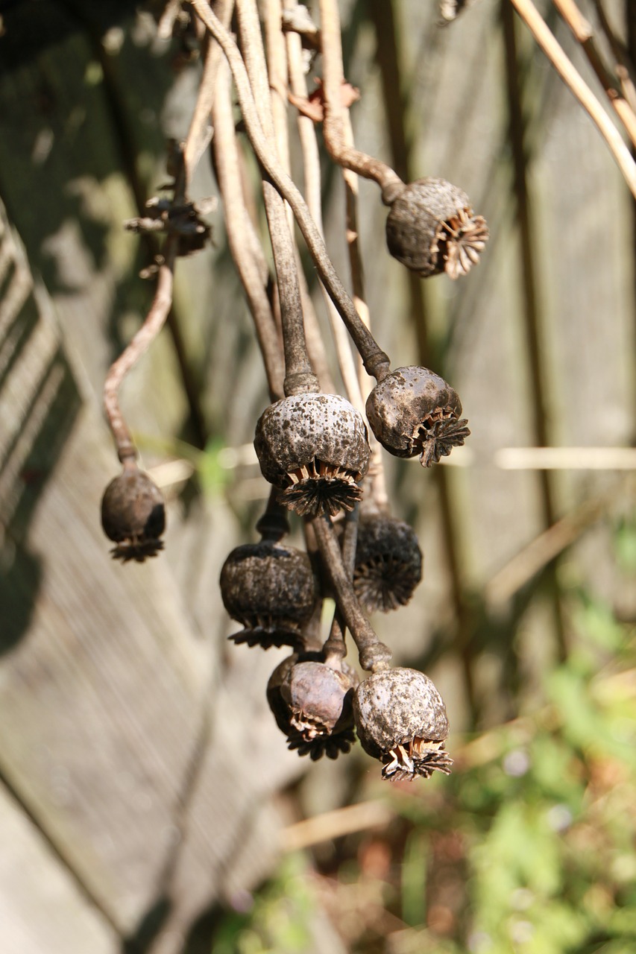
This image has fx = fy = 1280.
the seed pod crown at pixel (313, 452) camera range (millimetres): 325
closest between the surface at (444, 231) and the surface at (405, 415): surface at (405, 415)
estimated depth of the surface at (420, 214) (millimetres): 382
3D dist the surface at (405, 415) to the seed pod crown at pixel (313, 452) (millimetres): 26
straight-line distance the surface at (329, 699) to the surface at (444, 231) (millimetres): 143
